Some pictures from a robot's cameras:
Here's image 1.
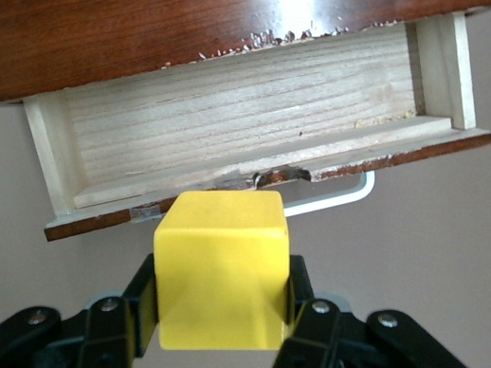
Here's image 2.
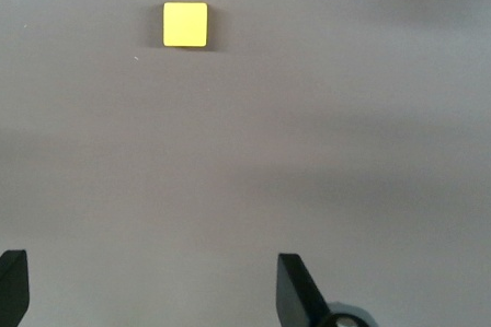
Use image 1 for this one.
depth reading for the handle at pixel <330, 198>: 34.6 centimeters
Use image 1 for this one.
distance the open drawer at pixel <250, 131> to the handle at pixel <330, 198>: 10.4 centimeters
